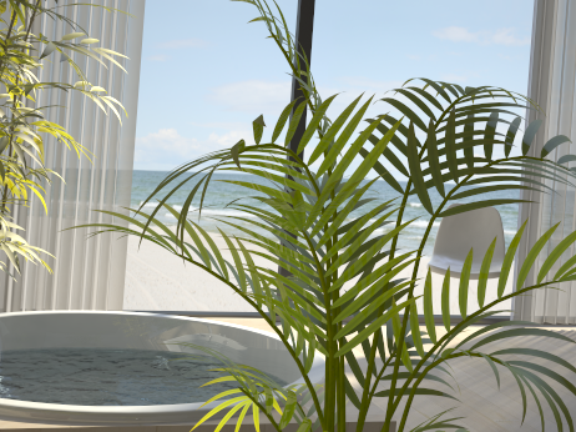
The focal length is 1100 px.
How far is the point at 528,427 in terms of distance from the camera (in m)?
4.03

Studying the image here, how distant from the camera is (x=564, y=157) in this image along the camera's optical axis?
2016 mm

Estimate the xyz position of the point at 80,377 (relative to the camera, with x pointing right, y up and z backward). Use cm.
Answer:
(-78, -60, -426)

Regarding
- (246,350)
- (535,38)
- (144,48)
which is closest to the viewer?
(246,350)

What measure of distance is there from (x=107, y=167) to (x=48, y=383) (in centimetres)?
144

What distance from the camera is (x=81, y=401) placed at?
12.9 ft

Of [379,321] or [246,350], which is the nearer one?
[379,321]

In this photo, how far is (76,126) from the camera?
521 cm

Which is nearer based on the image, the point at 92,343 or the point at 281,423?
the point at 281,423

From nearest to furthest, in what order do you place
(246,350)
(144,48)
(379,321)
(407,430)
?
(379,321), (407,430), (246,350), (144,48)

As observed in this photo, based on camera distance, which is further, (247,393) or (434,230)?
(434,230)

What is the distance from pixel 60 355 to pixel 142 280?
448 inches

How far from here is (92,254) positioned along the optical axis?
529cm

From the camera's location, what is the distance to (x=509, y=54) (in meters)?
16.0

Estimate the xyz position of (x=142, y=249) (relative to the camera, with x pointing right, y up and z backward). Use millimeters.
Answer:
(-2052, -456, -15877)

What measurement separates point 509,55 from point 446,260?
36.4 feet

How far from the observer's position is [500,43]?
1603 centimetres

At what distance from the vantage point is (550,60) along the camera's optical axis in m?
5.84

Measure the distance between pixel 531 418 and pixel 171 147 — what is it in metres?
12.1

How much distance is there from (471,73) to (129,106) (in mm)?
11461

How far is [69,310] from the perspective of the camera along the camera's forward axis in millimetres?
4829

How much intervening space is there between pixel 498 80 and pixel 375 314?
14576 mm

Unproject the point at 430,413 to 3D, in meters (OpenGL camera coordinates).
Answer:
(0.53, -0.73, -4.14)
